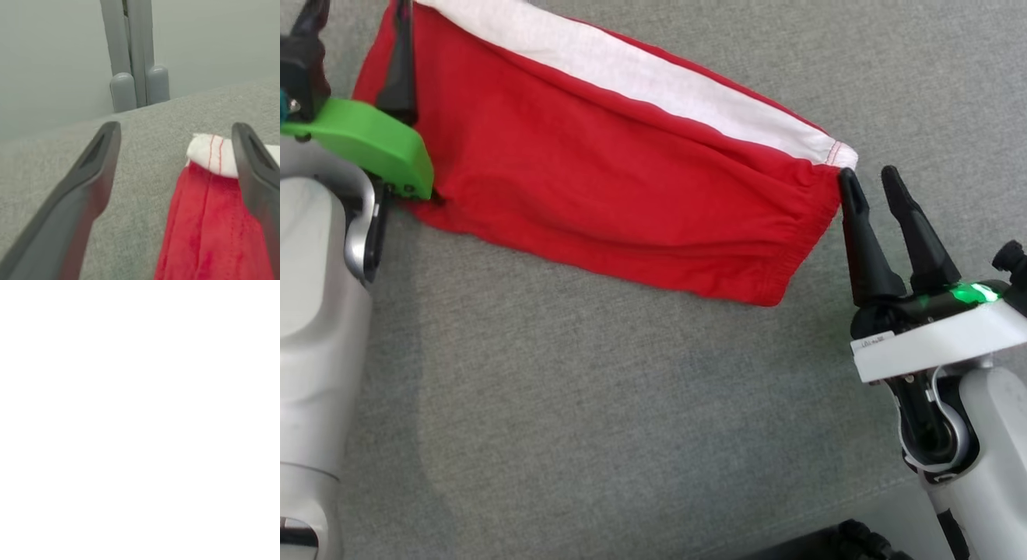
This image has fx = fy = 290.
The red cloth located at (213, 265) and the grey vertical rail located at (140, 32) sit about thirty-nine centimetres from each other.
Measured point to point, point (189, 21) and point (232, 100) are twenty-eight centimetres apart.
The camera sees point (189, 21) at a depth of forty-five centimetres.
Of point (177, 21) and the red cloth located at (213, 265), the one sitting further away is point (177, 21).
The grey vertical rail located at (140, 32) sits forty-four centimetres from the camera.
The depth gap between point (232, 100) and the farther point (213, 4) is twenty-two centimetres.
